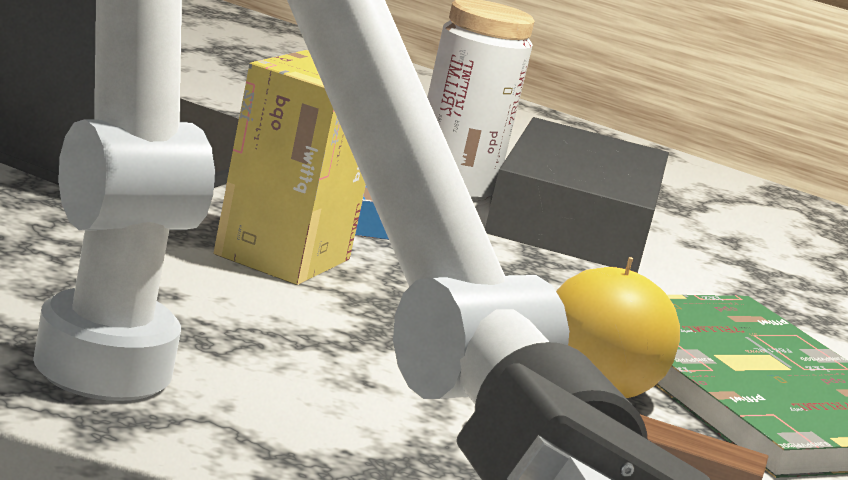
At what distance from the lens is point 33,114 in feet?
3.728

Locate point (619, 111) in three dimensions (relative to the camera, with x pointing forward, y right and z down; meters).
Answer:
(1.644, 0.186, -0.122)

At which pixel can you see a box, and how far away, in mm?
[289,176], 1051 mm

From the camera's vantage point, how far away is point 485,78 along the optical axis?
1.279 meters

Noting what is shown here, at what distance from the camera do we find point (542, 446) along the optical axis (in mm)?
589

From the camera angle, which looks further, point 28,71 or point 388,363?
point 28,71

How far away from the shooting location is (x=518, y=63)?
1.286m

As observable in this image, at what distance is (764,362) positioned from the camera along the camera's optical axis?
3.489 ft

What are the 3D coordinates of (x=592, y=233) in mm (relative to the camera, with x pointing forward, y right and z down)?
(1234, 120, -5)

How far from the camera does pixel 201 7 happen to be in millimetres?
1766

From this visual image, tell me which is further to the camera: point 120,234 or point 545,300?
point 120,234

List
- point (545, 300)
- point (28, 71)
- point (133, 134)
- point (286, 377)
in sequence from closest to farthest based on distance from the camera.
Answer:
1. point (545, 300)
2. point (133, 134)
3. point (286, 377)
4. point (28, 71)

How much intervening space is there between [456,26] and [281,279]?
0.999ft

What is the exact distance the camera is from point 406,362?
769 millimetres

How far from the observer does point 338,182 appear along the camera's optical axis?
1072 millimetres

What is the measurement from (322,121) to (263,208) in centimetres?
7.0

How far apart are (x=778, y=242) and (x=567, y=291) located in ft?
1.522

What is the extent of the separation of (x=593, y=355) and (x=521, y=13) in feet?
1.367
